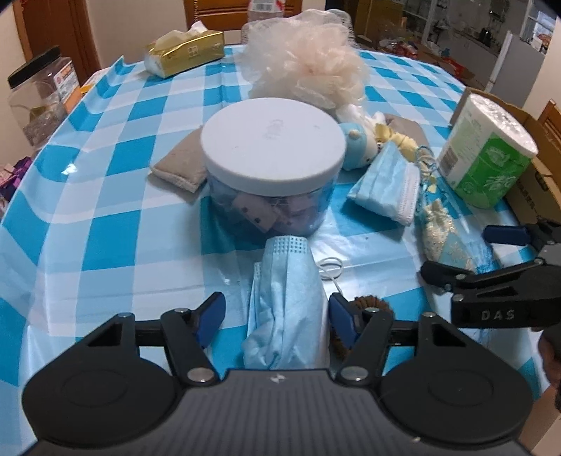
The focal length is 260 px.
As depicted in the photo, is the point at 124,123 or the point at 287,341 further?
the point at 124,123

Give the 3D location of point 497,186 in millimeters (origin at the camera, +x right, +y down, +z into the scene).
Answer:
(236, -53, 202)

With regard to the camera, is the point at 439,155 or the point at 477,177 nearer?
the point at 477,177

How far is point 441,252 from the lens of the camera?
6.95 inches

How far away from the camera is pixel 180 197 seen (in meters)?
0.219

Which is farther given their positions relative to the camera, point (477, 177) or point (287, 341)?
point (477, 177)

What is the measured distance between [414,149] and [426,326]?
0.222 metres

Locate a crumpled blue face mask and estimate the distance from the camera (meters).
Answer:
(286, 309), 0.134 meters

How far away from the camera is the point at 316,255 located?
7.67 inches

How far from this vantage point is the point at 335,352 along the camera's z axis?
14.8 centimetres

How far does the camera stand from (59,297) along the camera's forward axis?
0.515 ft

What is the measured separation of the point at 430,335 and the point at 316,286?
7.9cm

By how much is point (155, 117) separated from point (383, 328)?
1.136 feet

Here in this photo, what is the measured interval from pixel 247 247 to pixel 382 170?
0.135m

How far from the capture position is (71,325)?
14.7 centimetres

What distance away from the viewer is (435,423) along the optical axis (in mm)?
37

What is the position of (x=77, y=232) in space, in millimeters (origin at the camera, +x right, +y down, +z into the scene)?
(-188, -3, 193)

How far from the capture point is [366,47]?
9.212ft
